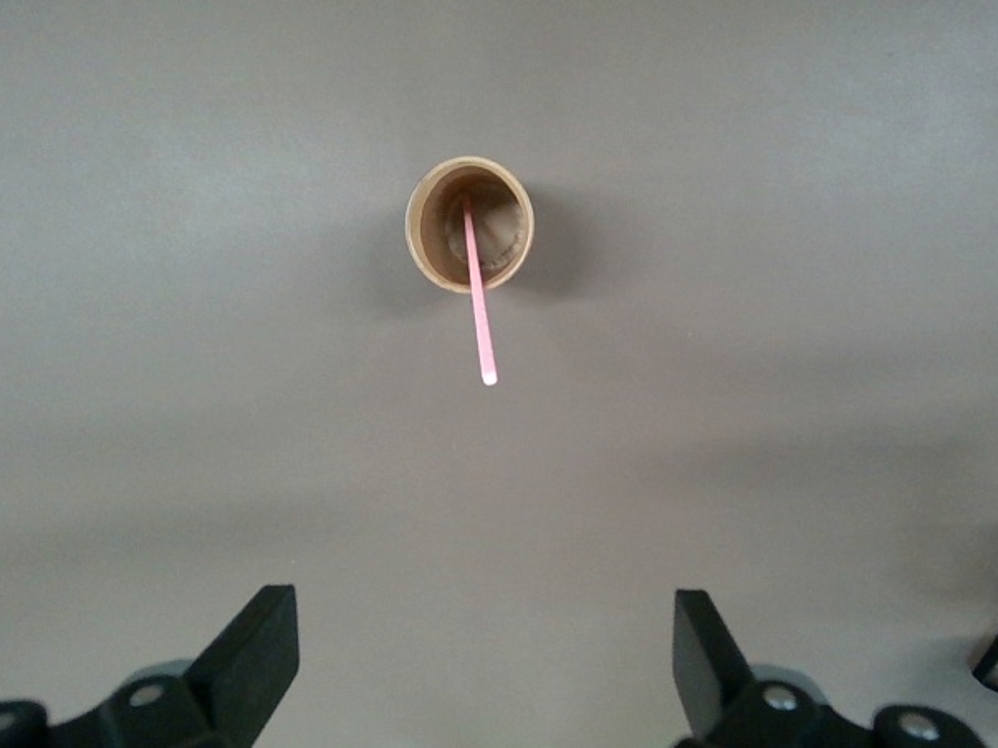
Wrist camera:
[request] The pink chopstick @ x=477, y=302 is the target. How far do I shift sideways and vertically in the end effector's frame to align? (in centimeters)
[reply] left: 2.1 cm, then up: 7.4 cm
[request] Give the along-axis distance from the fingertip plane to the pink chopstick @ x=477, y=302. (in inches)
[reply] about 9.0 in
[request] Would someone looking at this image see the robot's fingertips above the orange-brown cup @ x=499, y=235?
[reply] no
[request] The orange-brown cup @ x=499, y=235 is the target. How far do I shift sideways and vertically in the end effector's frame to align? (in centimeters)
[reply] left: 1.4 cm, then up: 12.6 cm
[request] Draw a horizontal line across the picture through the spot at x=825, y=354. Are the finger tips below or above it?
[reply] below
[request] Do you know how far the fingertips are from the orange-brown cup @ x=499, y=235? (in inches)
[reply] about 15.3 in
